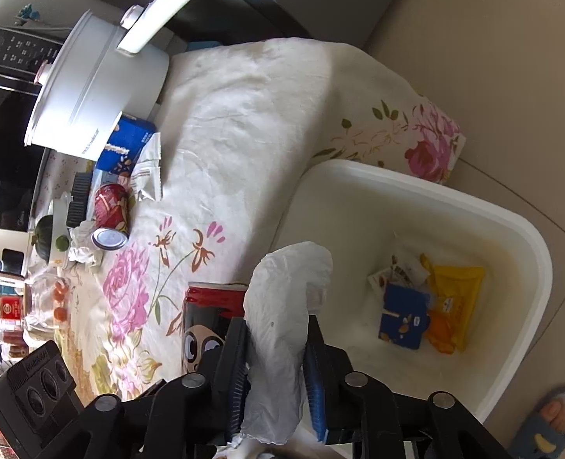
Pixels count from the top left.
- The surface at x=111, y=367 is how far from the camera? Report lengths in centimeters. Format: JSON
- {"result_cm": 34.7}
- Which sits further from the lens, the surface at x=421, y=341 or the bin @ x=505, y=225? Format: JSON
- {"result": "surface at x=421, y=341"}
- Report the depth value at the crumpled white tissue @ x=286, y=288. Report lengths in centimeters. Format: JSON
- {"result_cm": 9.0}
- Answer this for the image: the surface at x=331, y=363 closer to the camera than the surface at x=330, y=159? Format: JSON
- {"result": true}
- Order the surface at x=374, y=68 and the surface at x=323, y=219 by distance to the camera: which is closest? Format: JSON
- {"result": "surface at x=374, y=68"}
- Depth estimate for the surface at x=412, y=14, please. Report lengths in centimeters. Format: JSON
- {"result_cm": 42.9}
